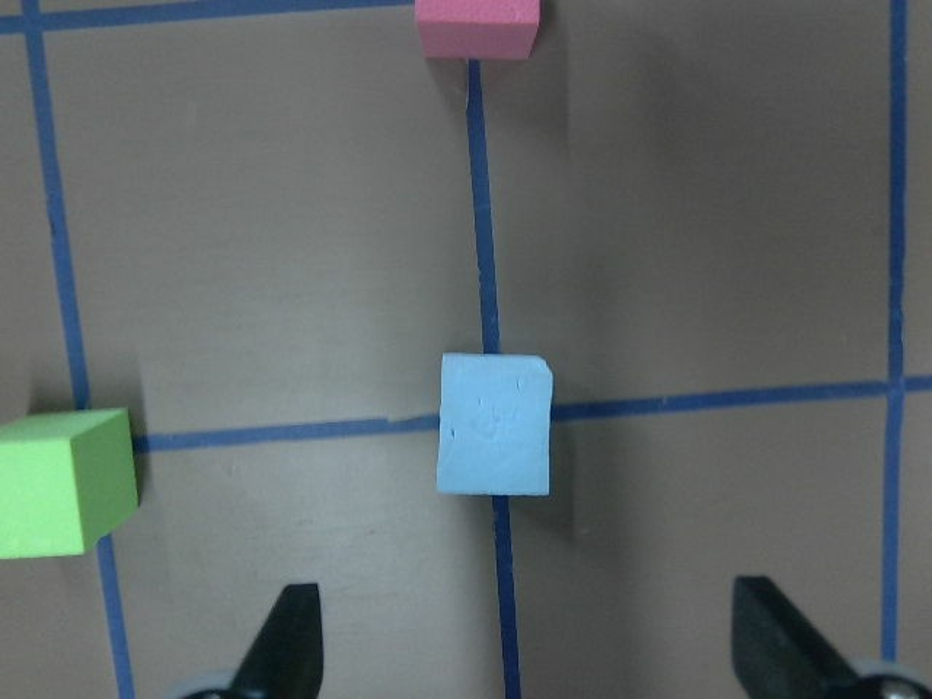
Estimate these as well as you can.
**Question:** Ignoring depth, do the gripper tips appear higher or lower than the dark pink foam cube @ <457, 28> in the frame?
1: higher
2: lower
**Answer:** 2

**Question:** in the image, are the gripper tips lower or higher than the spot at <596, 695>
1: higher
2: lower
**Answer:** 1

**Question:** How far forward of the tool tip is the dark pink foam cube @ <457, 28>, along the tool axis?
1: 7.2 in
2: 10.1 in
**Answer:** 1

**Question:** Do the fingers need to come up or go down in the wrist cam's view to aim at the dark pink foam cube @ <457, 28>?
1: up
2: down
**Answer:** 1

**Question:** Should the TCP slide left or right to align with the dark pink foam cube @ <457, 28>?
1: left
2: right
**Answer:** 1

